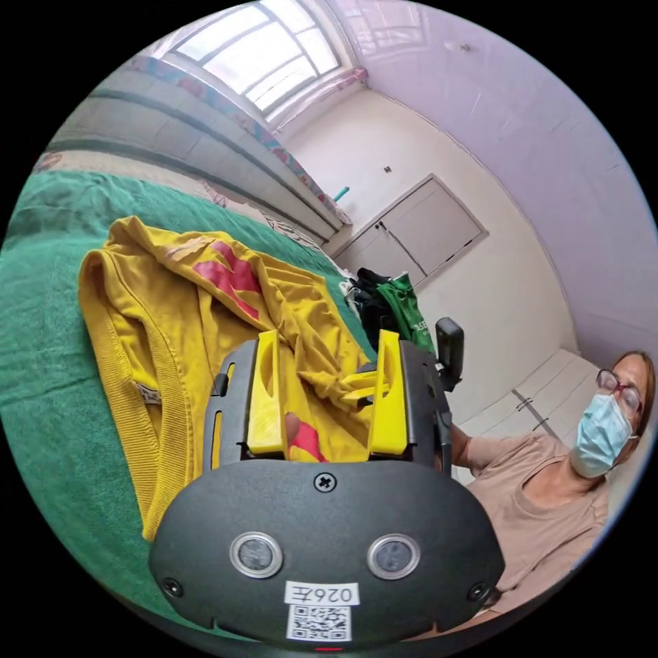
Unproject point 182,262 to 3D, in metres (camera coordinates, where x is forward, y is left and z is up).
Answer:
(0.187, 0.185, 0.091)

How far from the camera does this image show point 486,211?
5.230ft

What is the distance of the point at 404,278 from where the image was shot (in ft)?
2.740

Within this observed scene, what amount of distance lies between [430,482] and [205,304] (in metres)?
0.248

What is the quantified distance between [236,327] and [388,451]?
0.225 m

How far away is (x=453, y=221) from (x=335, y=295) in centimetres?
212.6

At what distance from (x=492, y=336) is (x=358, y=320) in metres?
2.128

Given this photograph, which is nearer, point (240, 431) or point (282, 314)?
point (240, 431)

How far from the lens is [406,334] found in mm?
678

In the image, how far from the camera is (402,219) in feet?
6.424

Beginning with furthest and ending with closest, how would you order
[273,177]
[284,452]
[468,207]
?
1. [468,207]
2. [273,177]
3. [284,452]

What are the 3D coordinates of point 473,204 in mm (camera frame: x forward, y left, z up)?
(1633, -1728, 1596)

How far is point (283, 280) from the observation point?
43.9 cm

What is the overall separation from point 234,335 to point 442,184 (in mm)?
2801

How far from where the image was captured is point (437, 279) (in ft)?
6.488

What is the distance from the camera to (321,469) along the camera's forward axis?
4.9 centimetres

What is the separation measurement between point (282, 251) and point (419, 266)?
1935 millimetres

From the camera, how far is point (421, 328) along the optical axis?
2.559ft

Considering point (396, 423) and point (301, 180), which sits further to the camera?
point (301, 180)

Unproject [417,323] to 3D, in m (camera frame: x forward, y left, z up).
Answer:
(0.781, -0.368, 0.054)

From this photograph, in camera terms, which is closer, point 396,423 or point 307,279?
point 396,423

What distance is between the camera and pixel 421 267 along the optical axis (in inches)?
79.05

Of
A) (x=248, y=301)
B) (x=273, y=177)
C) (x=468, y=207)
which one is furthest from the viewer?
(x=468, y=207)
